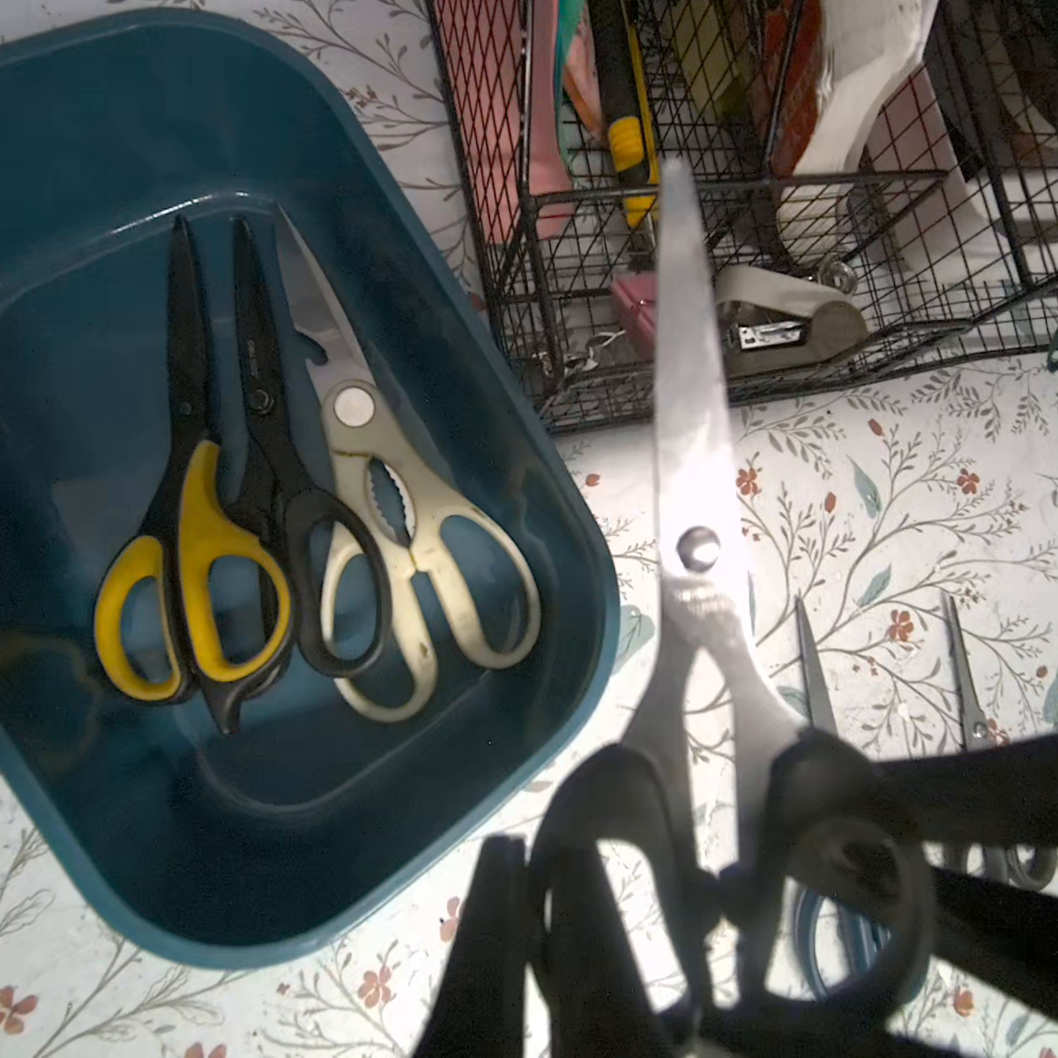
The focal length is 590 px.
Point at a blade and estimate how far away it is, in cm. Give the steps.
Pixel: (316, 310)
Endpoints: (279, 223), (343, 380)
Apparent span = sqrt((343 - 279)^2 + (380 - 223)^2) = 170 px
True span: about 6.5 cm
Depth = focal length * true span / apparent span = 590 * 6.5 / 170 = 22.6 cm
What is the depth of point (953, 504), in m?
0.315
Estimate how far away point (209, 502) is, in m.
0.206
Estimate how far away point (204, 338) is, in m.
0.225
